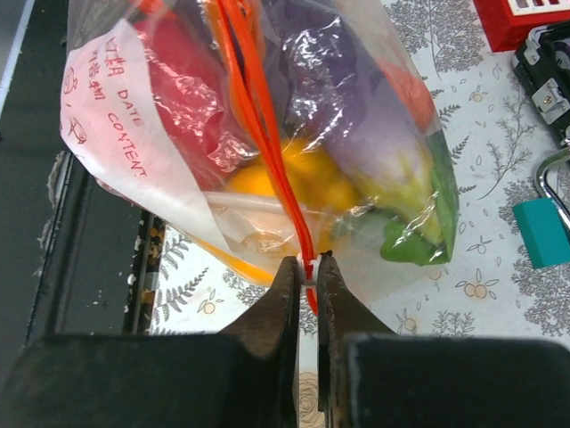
Q1. Which is farther out, the surface at (x=569, y=334) or the surface at (x=411, y=162)?
A1. The surface at (x=569, y=334)

Q2. How far from the camera would you say the surface at (x=328, y=247) is in m?
A2. 0.142 m

Q3. In this picture, how far from the camera is the surface at (x=104, y=209) in m?
A3. 0.290 m

Q4. Depth of the surface at (x=446, y=41) minus depth of the surface at (x=374, y=97) in m?
A4. 0.208 m

